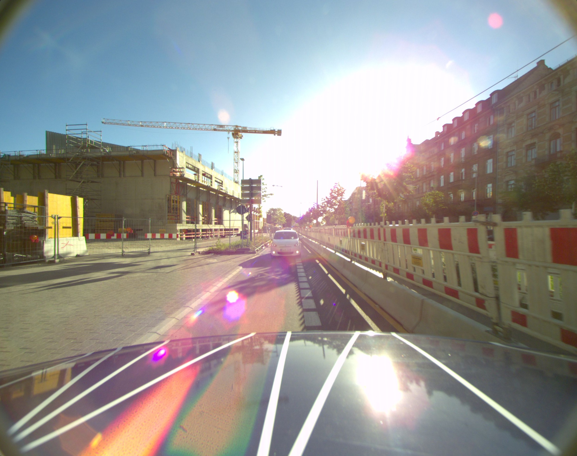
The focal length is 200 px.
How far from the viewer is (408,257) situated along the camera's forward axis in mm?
3052

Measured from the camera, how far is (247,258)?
10.9 metres

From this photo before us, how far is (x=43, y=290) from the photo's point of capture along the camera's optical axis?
5.47 metres

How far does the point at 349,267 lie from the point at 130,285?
6.54 metres

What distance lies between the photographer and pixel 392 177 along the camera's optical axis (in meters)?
10.8

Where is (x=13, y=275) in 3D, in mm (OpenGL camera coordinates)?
(-9473, -1539, -6963)

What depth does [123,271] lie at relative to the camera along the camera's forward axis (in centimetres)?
777

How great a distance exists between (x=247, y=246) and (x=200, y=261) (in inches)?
159

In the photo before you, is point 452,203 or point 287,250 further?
point 452,203

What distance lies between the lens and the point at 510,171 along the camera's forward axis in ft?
88.4

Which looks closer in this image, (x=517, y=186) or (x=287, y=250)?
(x=287, y=250)

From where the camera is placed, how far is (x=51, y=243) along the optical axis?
29.7 ft

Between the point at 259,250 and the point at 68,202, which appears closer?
the point at 68,202

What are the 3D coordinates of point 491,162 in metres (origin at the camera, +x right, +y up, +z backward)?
(29.71, 9.93, -29.78)

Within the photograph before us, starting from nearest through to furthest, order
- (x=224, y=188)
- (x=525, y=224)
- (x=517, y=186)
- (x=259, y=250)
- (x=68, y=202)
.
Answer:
1. (x=68, y=202)
2. (x=259, y=250)
3. (x=517, y=186)
4. (x=525, y=224)
5. (x=224, y=188)

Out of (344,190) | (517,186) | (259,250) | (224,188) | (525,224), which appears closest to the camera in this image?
(259,250)

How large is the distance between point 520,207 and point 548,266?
29.3 metres

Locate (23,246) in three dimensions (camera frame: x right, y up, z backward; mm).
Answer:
(-11168, -665, -8493)

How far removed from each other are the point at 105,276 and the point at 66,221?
578 cm

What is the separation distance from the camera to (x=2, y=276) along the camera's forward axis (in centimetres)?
673

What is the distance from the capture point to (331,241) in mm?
8795

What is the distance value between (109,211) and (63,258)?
69.1ft

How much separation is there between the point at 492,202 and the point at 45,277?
44.2 meters
